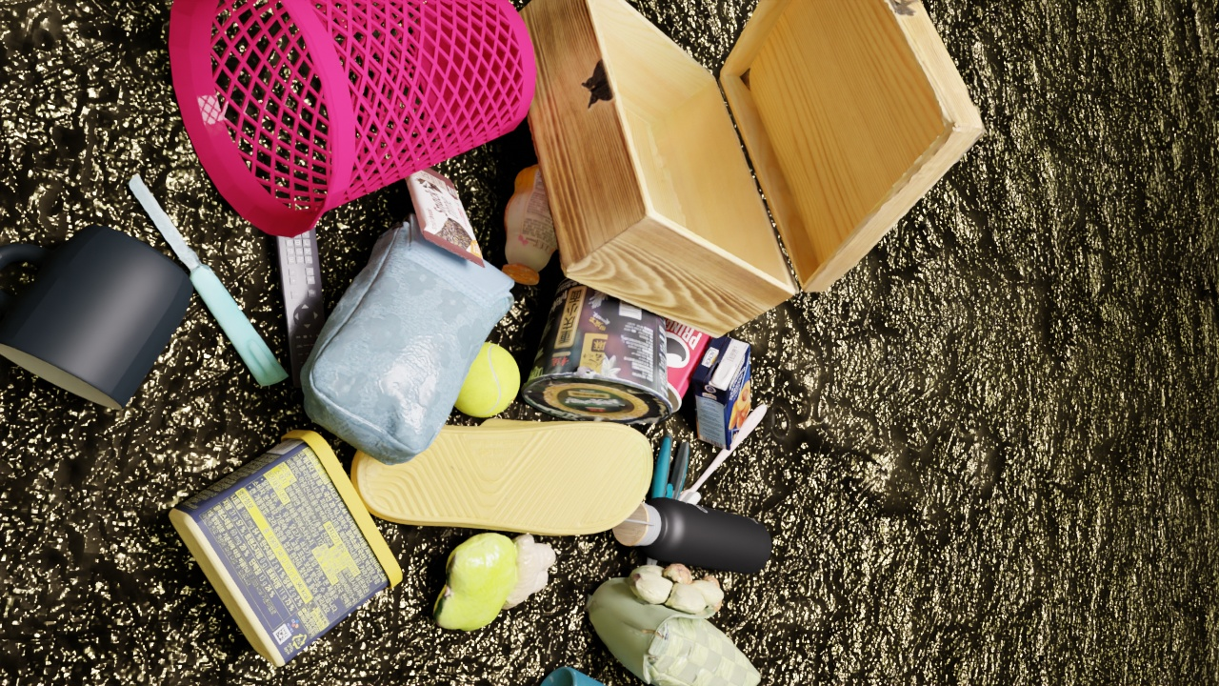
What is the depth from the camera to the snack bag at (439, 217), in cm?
71.4
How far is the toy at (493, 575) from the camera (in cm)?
75.8
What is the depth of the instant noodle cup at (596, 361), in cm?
80.8
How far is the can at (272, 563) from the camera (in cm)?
63.9
